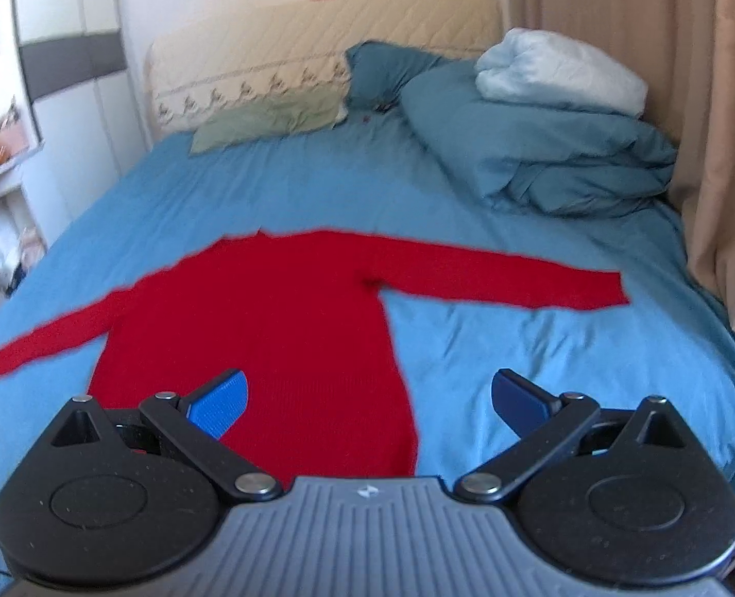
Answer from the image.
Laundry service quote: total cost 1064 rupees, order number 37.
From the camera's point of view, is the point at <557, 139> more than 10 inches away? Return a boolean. true
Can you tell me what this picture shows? A red long-sleeved garment lies spread out on a bed with blue bedding, with pillows and a heaped duvet behind it and a black gripper in the foreground.
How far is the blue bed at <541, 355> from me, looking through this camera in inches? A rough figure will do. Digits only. 17
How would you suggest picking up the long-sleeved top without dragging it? Grip both shoulders and lift.
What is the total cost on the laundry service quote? The total cost is 1064 rupees.
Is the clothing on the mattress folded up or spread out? It is spread out flat with its sleeves stretched to the sides.
